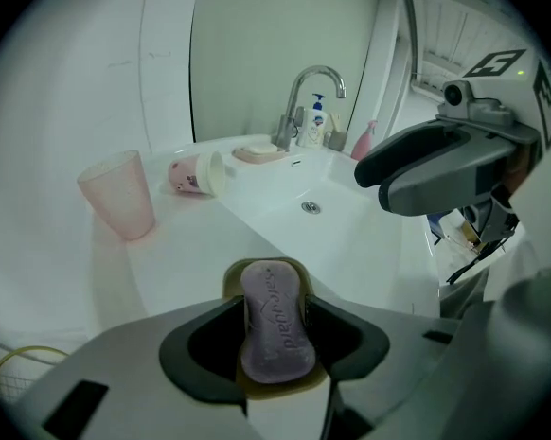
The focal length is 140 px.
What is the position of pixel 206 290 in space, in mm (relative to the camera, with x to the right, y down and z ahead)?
(-67, 69, 123)

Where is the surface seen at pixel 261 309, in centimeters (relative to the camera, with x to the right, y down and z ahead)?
(-0.9, 6.1, 8.6)

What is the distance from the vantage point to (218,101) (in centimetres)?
35.0

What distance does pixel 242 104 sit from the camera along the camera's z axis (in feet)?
1.353

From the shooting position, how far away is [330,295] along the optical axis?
0.139m

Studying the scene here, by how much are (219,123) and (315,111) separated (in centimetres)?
32.8

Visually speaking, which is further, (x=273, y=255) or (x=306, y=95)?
(x=306, y=95)

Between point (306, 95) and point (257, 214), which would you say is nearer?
point (257, 214)

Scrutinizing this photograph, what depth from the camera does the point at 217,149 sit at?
317 millimetres

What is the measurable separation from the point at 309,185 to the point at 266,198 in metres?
0.241

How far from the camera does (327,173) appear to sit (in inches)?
24.95

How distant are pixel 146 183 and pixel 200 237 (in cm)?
9.8

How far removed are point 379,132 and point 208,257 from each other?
2704 mm

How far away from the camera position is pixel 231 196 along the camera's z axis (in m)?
0.293

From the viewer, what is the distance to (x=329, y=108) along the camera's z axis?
2.706ft

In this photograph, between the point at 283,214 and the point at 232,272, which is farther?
the point at 283,214

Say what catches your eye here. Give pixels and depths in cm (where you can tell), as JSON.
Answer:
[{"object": "tipped cup", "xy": [196, 174], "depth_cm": 18.9}, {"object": "pink cup", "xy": [118, 194]}, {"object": "olive dish", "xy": [268, 266]}, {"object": "white sink counter", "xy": [190, 260], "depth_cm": 14.3}, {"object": "faucet", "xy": [286, 129], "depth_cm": 39.1}]

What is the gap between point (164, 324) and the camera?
0.305 ft
